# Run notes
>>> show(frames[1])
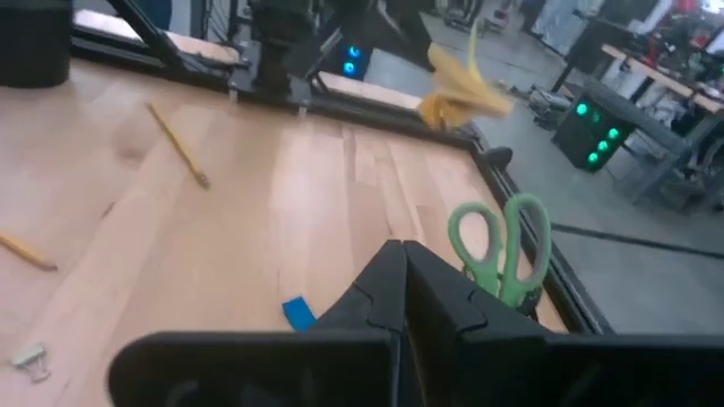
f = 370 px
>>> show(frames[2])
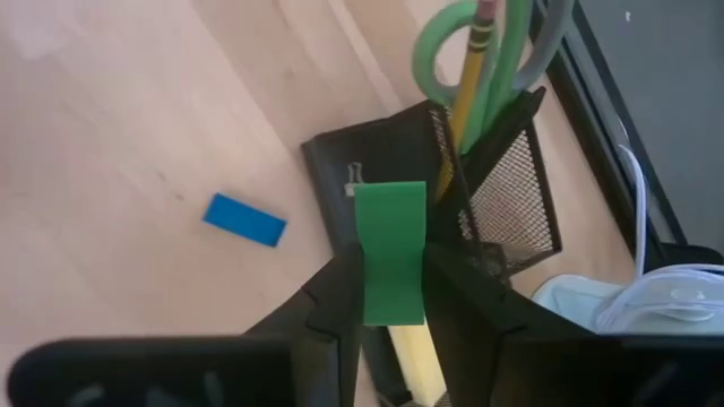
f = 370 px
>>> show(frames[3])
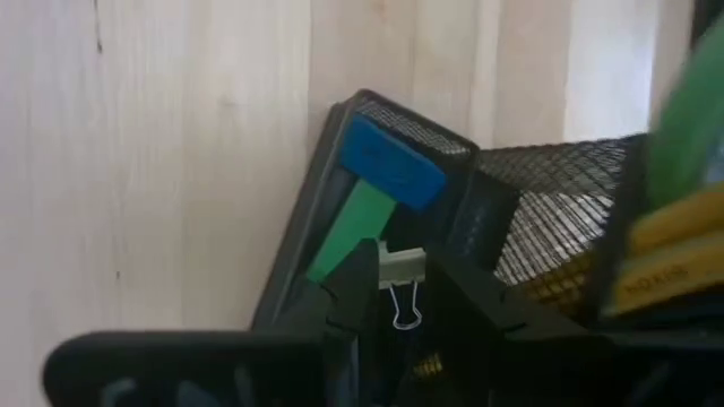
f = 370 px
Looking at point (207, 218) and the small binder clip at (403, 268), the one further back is point (207, 218).
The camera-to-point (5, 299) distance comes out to 122 mm.
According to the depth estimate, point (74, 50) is 121 mm from the camera.
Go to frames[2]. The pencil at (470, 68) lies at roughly 150 mm from the camera.
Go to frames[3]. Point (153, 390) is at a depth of 34 mm.
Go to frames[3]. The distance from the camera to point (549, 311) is 66 mm.
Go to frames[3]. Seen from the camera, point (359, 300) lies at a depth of 69 mm.
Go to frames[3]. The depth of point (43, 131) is 121 mm.
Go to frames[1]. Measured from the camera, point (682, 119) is 2817 mm away.
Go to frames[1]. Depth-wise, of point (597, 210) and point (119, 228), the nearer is point (119, 228).
